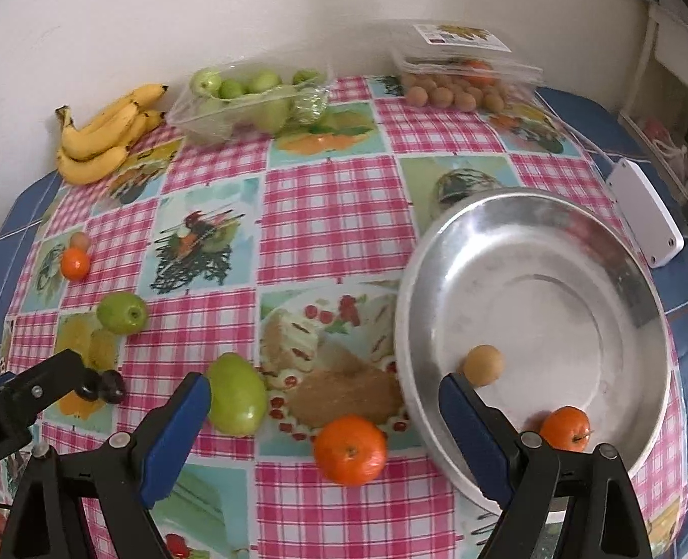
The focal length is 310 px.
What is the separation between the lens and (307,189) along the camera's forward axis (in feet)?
0.858

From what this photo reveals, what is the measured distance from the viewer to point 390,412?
174 mm

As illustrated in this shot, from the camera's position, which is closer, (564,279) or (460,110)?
(564,279)

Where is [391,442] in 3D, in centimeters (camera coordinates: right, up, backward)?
(3.0, -9.7, -16.5)

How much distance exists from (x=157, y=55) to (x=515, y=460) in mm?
536

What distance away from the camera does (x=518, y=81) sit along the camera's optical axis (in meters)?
0.254

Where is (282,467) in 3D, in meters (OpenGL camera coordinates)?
(-0.036, -0.115, -0.161)

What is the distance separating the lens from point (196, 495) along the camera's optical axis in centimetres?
15.0

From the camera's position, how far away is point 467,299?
7.96 inches

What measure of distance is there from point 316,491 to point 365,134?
30.8 centimetres

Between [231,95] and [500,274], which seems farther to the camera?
[231,95]

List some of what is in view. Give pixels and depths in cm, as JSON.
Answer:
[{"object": "smaller orange tangerine", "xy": [566, 428], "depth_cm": 13.1}, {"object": "steel dish", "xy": [430, 268], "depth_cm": 19.2}, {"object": "small tan round fruit", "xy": [484, 365], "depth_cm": 16.4}, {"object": "pink checked tablecloth", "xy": [334, 207], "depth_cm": 25.0}, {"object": "loose round orange tangerine", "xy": [350, 450], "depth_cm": 13.6}, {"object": "oval green mango", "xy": [237, 394], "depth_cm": 15.4}]

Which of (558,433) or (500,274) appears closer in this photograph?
(558,433)

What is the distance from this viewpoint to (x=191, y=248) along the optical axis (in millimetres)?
246

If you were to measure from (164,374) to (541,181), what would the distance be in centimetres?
37.3

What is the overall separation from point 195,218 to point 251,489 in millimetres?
232

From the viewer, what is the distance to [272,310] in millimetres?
212

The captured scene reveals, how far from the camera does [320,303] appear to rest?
21.1 cm
